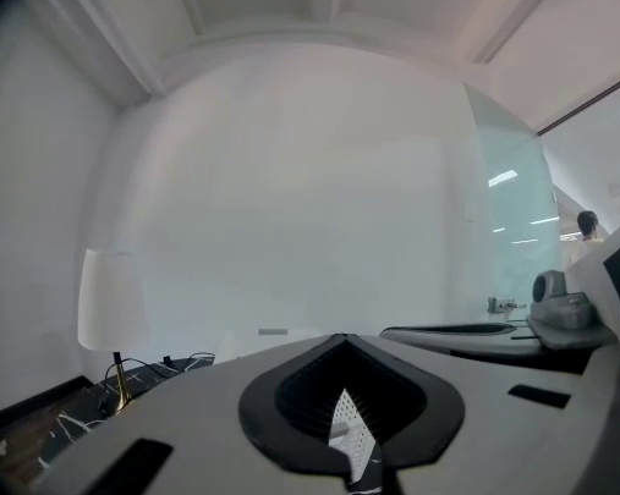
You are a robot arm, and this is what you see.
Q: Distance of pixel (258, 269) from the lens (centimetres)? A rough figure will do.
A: Depth: 71 centimetres.
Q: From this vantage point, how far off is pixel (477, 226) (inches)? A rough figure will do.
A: Close to 26 inches.
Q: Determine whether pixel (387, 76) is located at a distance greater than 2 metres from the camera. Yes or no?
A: no
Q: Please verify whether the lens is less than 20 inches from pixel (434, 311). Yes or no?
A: no
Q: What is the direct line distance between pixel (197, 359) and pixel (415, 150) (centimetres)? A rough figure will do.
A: That's roughly 128 centimetres.
